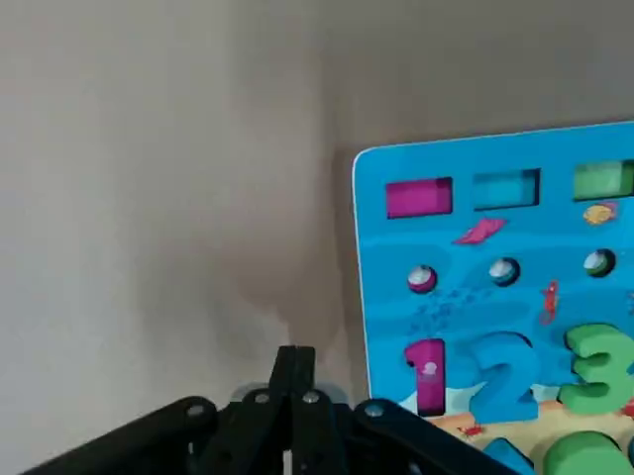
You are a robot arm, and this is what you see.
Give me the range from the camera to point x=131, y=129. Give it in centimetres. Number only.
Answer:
15
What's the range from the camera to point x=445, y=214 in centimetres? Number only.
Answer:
15
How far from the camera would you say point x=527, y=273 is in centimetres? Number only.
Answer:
15
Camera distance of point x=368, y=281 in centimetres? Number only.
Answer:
15
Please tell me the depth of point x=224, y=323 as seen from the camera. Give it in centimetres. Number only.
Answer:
17
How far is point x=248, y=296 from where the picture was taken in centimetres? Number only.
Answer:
16
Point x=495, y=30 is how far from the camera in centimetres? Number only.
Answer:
14
